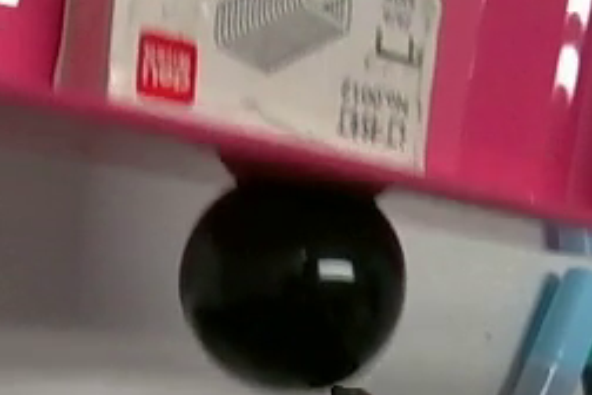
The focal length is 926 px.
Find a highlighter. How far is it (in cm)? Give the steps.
Location: (541, 375)
Endpoints: (517, 364), (577, 389)
Size in the image = √((577 - 517)² + (389 - 364)²) = 65 px
True size ≈ 2.6 cm
Depth = focal length × true size / size in the image = 926 × 2.6 / 65 = 37.0 cm
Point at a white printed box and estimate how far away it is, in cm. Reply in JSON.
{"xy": [245, 31], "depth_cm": 12.3}
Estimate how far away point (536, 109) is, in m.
0.18
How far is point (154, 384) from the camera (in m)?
0.28
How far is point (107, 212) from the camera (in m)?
0.27
